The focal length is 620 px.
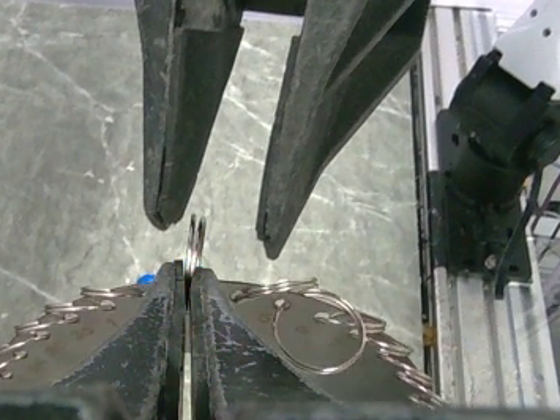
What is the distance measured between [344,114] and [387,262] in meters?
0.420

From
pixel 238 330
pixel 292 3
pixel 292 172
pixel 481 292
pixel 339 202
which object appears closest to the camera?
pixel 238 330

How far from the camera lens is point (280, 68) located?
713 mm

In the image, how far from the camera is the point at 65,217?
564 mm

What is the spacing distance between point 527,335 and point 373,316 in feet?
0.408

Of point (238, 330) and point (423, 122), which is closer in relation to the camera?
point (238, 330)

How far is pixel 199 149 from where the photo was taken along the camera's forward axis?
16.3 centimetres

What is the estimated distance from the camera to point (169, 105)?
0.460 feet

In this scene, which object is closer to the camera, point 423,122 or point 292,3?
point 292,3

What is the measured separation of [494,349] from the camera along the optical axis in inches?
20.51

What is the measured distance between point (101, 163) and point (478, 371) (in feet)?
1.276

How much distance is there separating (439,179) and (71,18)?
483mm

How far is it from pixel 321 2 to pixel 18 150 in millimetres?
559

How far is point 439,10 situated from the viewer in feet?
2.594

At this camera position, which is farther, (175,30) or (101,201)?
(101,201)

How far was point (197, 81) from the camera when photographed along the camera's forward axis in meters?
0.157

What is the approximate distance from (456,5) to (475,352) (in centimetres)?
46.6

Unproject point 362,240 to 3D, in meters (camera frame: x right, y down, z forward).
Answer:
(0.072, 0.028, 0.575)

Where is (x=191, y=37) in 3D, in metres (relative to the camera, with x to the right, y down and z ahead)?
(-0.021, -0.042, 0.147)

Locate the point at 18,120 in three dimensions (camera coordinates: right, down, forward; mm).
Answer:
(-283, -96, 636)

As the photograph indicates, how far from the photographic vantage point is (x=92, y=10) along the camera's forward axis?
0.761 metres

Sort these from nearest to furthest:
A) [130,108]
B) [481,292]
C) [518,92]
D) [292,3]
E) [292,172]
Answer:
1. [292,172]
2. [292,3]
3. [518,92]
4. [481,292]
5. [130,108]

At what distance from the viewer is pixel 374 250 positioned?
57.0 centimetres
